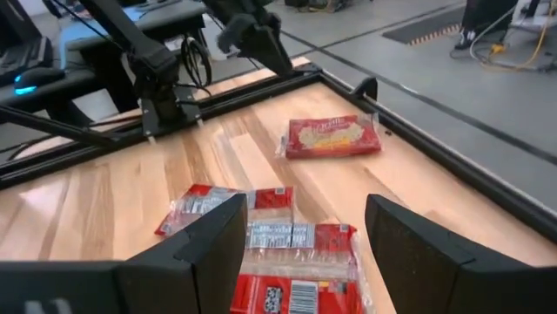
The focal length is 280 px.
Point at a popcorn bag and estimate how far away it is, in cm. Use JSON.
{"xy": [339, 136], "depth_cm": 51.2}
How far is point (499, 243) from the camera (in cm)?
30.7
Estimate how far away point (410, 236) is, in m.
0.074
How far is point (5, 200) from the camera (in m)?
0.523
